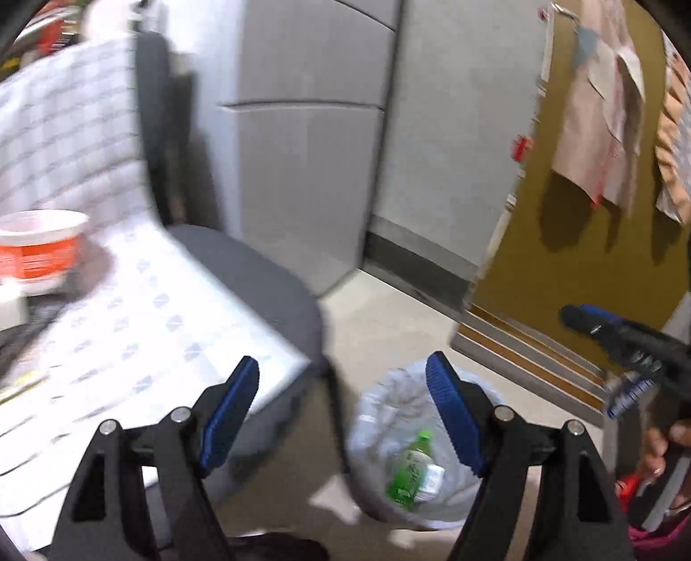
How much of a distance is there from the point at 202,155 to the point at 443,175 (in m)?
0.677

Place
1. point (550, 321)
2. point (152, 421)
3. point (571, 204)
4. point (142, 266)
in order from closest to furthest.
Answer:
point (152, 421), point (142, 266), point (571, 204), point (550, 321)

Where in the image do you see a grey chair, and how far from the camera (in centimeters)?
(263, 275), 25.0 centimeters

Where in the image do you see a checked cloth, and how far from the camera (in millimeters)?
(142,329), 181 millimeters

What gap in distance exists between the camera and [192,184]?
20.68 inches

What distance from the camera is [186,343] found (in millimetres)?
177

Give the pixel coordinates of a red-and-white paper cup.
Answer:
(37, 249)

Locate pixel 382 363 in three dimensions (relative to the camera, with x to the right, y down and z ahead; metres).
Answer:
(0.104, 0.232, 0.746)

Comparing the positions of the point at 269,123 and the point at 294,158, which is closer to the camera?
the point at 269,123

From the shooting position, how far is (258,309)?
0.212 metres

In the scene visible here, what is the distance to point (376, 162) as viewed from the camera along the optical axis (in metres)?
0.880

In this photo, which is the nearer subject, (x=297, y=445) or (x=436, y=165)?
(x=297, y=445)

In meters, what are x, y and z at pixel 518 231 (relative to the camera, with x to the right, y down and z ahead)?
(0.492, -0.144, 0.664)

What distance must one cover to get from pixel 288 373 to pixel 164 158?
383mm

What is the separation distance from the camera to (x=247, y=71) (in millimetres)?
334

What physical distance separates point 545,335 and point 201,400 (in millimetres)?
1016

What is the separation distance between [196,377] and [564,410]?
1028 millimetres

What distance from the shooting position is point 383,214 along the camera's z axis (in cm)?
97.7

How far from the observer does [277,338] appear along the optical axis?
19.0 centimetres

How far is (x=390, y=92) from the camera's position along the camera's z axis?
2.386 feet
